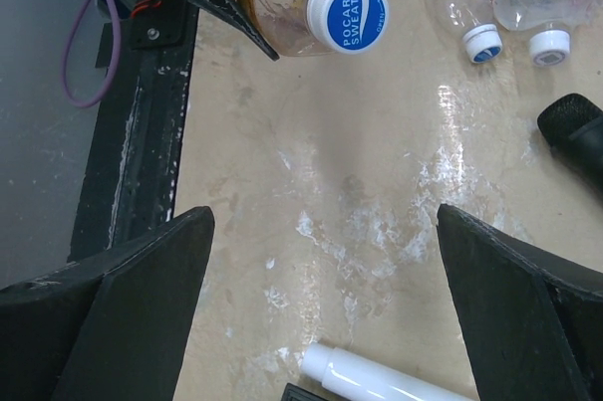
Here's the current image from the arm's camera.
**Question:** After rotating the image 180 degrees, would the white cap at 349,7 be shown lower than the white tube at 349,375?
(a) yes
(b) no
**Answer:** a

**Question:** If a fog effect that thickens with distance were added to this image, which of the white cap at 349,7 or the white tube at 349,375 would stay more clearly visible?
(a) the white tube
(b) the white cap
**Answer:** b

